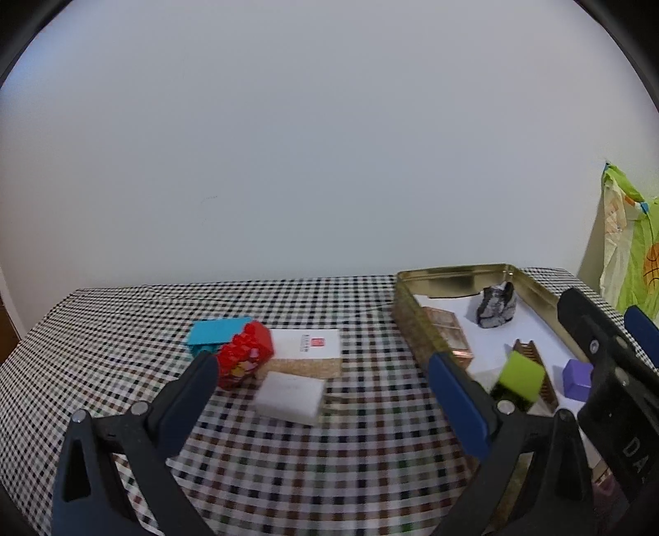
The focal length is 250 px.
* **distance camera to the unsorted red brick seen at (246, 358):** 0.195m
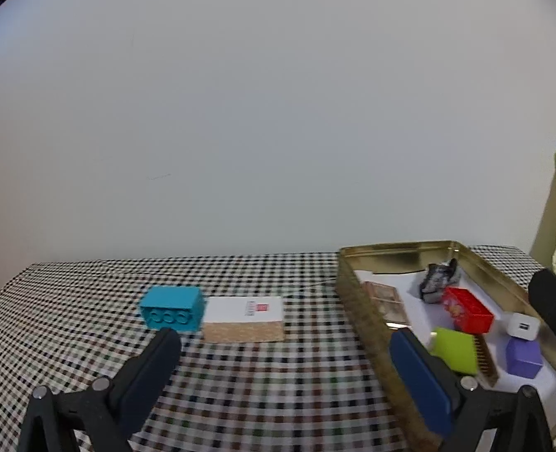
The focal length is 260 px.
* **distance camera to the turquoise plastic building brick seen at (172, 308):** 0.242m
